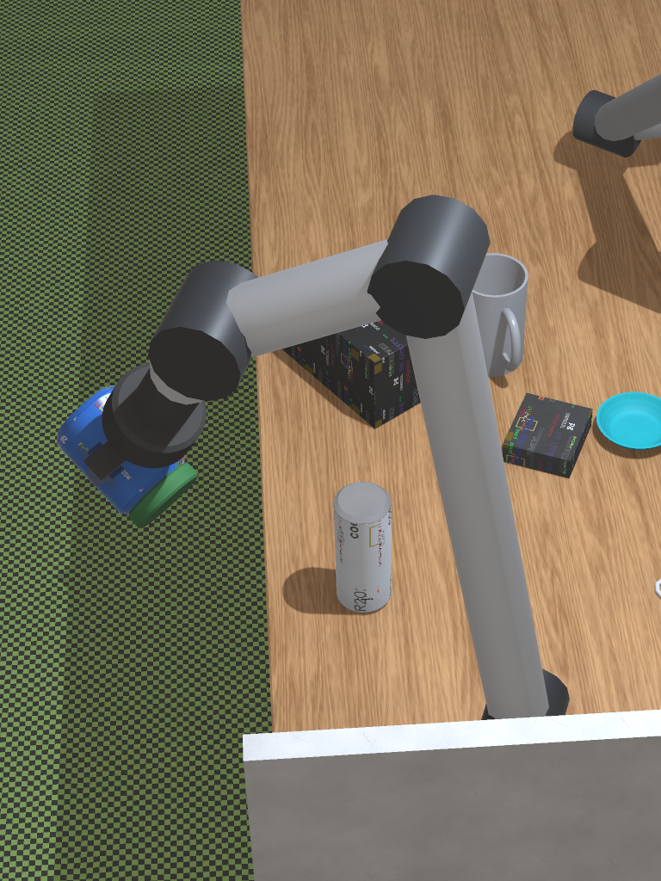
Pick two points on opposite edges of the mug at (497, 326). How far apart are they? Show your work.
Real size ≈ 13.3 cm
Endpoints: (494, 376), (502, 254)
Apparent size = √((502 − 494)² + (376 − 254)²) = 122 px
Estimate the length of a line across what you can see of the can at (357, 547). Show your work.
Real size ≈ 5.2 cm
Endpoints: (335, 547), (391, 547)
Apparent size = 391 − 335 = 56 px
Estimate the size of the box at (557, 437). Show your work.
Real size ≈ 7.6 cm
Endpoints: (511, 426), (583, 444)
Apparent size = √((583 − 511)² + (444 − 426)²) = 74 px
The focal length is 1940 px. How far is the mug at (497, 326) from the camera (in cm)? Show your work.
Depth = focal length × real size ÷ apparent size = 1940 × 13.3 ÷ 122 = 211.5 cm
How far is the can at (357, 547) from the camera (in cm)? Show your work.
Depth = focal length × real size ÷ apparent size = 1940 × 5.2 ÷ 56 = 180.1 cm
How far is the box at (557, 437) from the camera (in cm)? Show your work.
Depth = focal length × real size ÷ apparent size = 1940 × 7.6 ÷ 74 = 199.2 cm
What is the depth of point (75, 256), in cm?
340.2
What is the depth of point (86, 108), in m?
3.716
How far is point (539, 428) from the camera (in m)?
2.002
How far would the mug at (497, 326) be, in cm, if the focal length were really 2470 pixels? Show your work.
Depth = focal length × real size ÷ apparent size = 2470 × 13.3 ÷ 122 = 269.3 cm
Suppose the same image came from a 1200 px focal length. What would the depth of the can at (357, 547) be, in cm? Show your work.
Depth = focal length × real size ÷ apparent size = 1200 × 5.2 ÷ 56 = 111.4 cm
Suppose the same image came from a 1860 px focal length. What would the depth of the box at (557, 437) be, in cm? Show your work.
Depth = focal length × real size ÷ apparent size = 1860 × 7.6 ÷ 74 = 191.0 cm
